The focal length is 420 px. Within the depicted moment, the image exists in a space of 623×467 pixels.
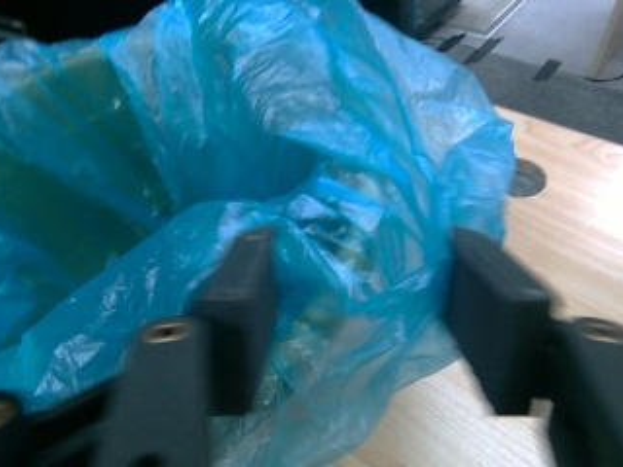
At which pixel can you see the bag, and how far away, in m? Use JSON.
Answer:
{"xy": [341, 242], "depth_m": 0.093}

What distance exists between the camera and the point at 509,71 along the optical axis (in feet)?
5.059

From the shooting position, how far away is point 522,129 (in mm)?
417

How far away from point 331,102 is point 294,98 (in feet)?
0.038

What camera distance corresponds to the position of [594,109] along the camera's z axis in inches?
52.97

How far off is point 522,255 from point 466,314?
28.5 cm

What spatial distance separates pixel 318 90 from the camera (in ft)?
0.409

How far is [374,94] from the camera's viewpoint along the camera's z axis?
0.399 feet

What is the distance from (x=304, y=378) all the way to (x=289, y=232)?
0.032 meters

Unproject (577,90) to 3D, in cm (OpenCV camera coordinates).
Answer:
(91.4, -49.2, 141.7)

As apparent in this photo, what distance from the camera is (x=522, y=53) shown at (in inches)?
62.78

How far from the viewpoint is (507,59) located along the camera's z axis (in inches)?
62.49

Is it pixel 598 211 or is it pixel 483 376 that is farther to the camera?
pixel 598 211

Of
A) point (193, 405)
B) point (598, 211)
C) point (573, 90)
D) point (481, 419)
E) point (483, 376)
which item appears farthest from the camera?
point (573, 90)

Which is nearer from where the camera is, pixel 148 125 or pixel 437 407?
pixel 148 125

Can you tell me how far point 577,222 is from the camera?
13.39 inches

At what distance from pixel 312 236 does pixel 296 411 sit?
4.0 cm

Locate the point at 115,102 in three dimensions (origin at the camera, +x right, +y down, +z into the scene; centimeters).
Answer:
(-7.5, -5.1, 16.5)
